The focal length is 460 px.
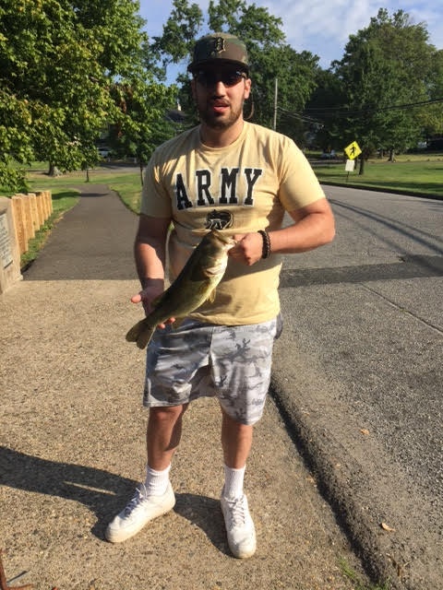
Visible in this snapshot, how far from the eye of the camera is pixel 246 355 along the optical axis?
89.1 inches

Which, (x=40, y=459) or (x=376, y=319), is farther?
(x=376, y=319)

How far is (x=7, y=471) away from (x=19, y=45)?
875 cm

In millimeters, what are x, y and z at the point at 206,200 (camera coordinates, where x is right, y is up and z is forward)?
(-70, 432, 2113)

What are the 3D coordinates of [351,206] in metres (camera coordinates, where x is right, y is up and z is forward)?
(4.70, 3.23, 16.75)

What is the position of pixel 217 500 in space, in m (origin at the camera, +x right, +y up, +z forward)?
(-0.02, -1.21, 2.72)

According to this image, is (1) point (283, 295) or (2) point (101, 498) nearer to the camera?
(2) point (101, 498)

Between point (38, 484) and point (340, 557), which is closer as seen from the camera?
point (340, 557)

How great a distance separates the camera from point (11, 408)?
367 centimetres

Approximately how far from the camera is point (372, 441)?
10.9 ft

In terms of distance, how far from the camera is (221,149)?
213cm

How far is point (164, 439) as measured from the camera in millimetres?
2467

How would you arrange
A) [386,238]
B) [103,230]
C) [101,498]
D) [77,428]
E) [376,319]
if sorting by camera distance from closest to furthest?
[101,498]
[77,428]
[376,319]
[386,238]
[103,230]

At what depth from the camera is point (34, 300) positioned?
6.40 meters

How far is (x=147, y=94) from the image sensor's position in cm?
1694

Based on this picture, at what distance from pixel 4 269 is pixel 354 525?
6009 millimetres

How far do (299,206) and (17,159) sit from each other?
9.78 meters

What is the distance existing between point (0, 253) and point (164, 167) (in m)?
5.30

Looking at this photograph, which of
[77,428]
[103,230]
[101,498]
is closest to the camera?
[101,498]

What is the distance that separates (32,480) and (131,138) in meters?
27.6

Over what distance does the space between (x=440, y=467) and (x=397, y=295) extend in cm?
395

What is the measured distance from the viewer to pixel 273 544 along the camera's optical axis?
2.40 meters

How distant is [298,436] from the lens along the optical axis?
3.36 meters
